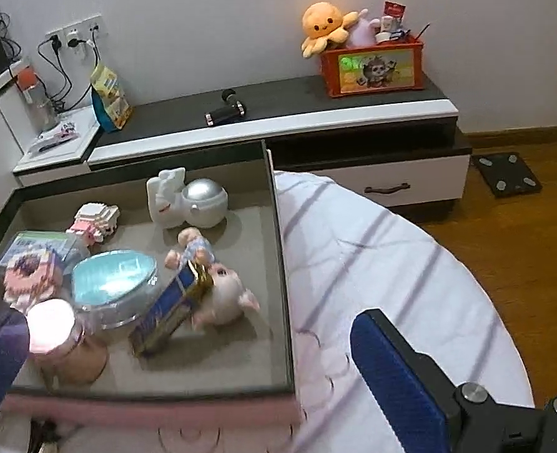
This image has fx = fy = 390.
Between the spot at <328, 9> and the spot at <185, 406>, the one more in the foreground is the spot at <185, 406>.
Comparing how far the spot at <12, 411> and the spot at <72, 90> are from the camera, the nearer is the spot at <12, 411>.
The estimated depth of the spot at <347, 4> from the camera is one hundred fourteen centimetres.
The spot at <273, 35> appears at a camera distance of one hundred twenty-one centimetres.
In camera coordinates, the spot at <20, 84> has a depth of one hundred nine centimetres.
